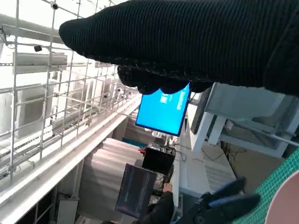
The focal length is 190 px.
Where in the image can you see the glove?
[196, 42]

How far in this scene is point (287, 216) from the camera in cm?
23.9
